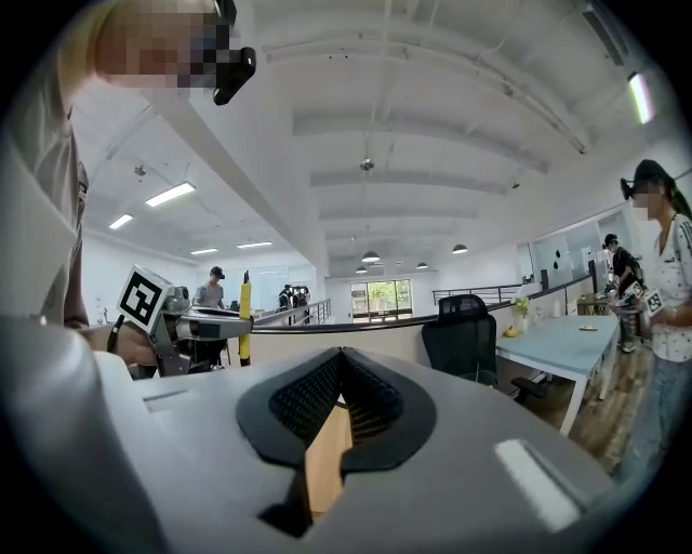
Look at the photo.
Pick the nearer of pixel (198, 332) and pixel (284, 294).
pixel (198, 332)
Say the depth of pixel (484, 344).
approximately 0.80 m
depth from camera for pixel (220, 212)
approximately 3.84 m
